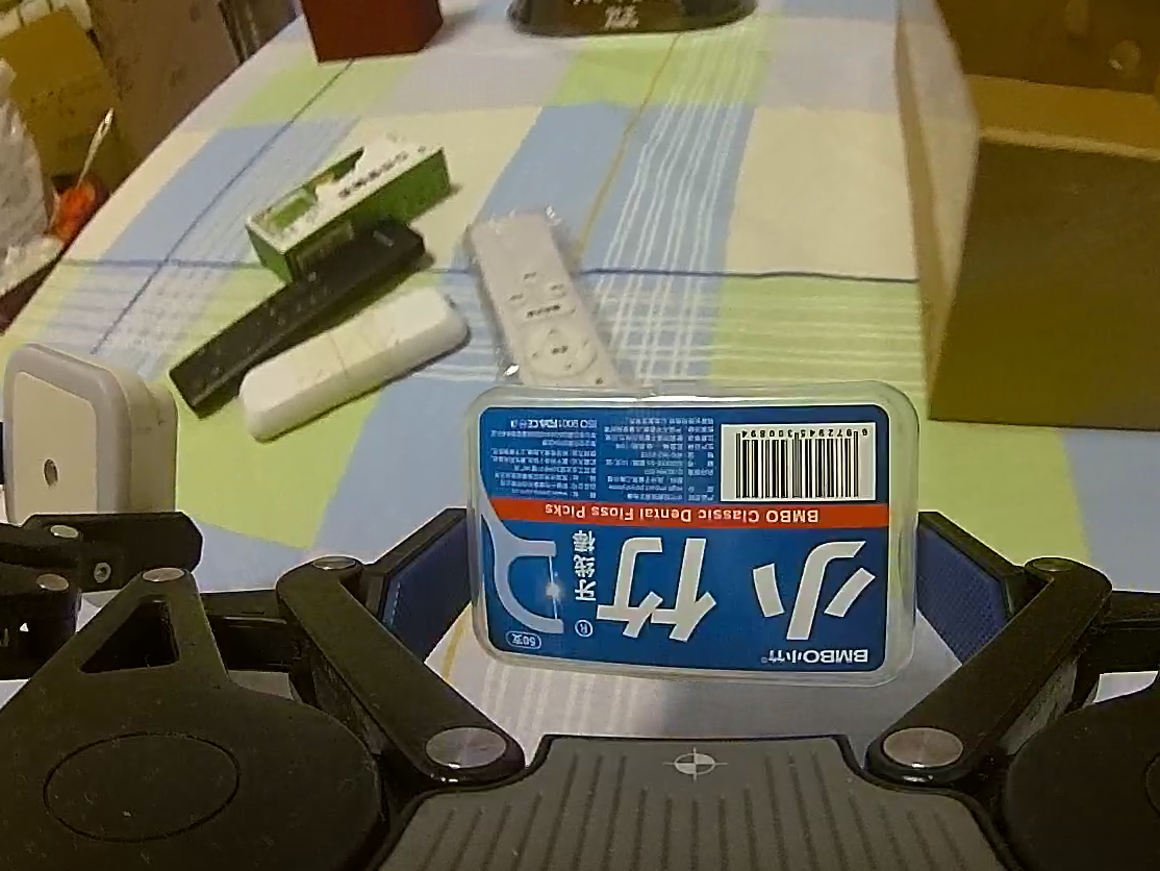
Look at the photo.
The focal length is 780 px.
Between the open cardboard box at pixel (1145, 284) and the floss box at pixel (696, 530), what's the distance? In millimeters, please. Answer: Approximately 200 millimeters
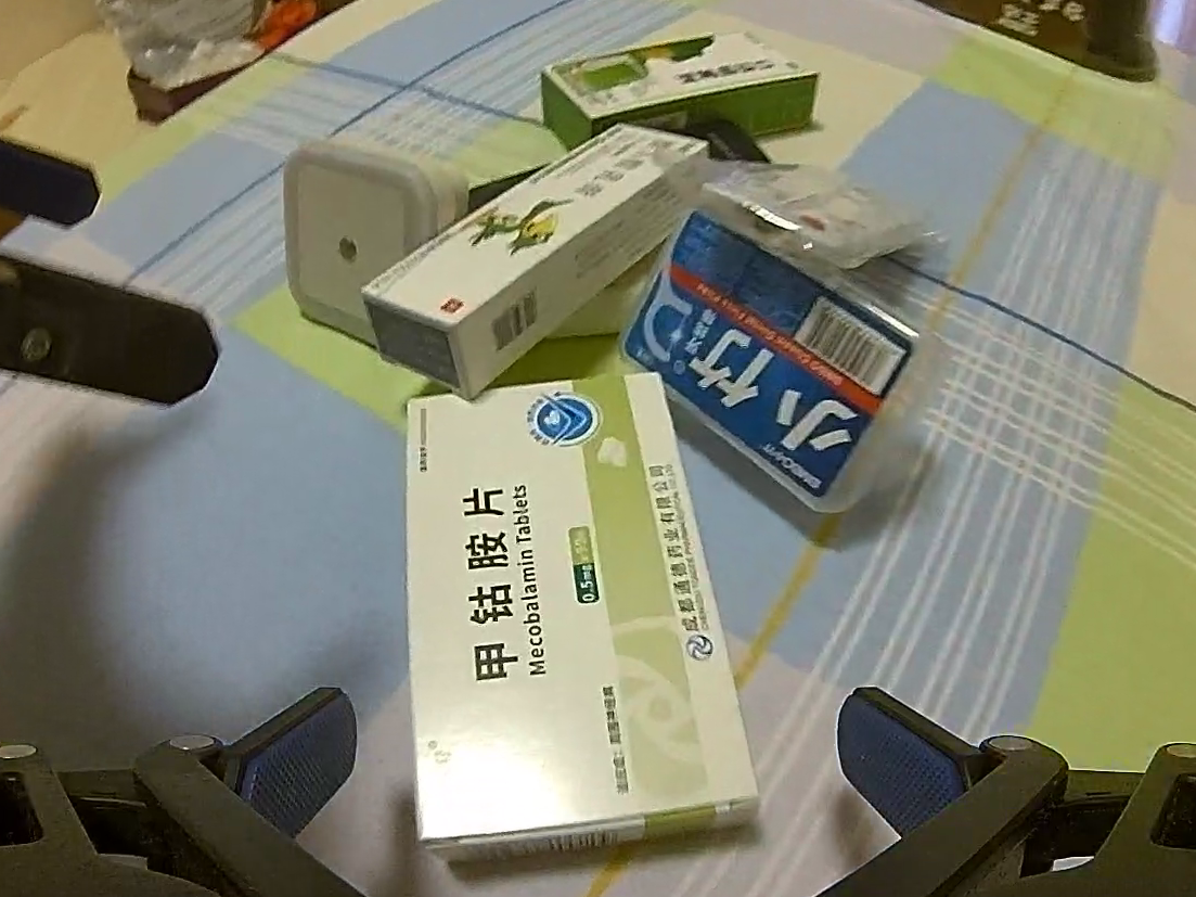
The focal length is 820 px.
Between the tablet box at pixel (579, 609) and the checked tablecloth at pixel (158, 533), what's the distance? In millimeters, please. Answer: Approximately 137 millimeters
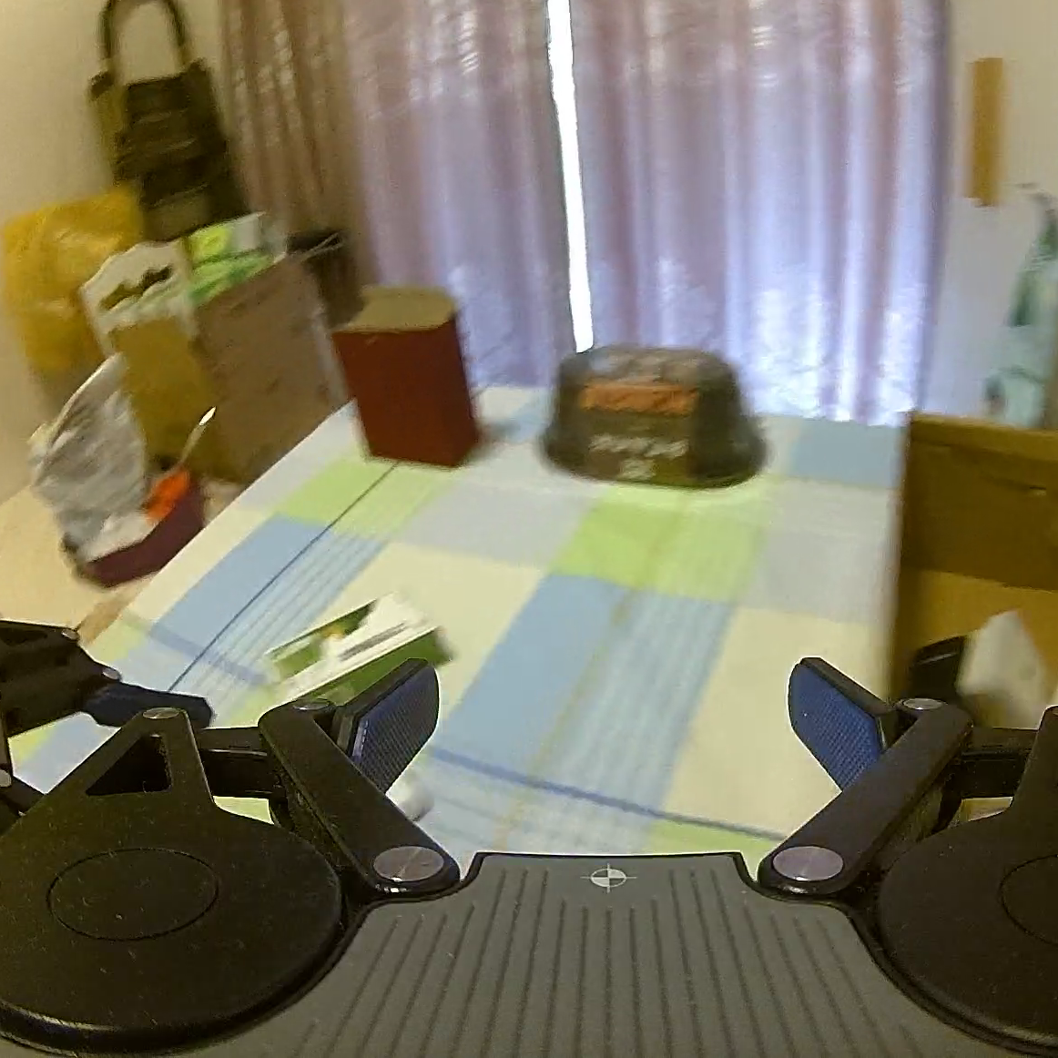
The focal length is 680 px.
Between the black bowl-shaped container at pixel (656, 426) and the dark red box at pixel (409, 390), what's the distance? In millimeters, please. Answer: Approximately 223 millimeters
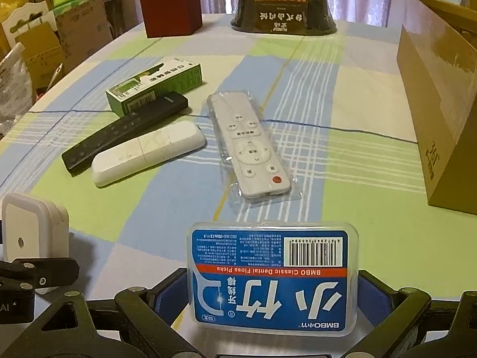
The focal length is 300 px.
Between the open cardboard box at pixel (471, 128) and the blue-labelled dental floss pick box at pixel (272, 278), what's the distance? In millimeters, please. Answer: Approximately 160 millimeters
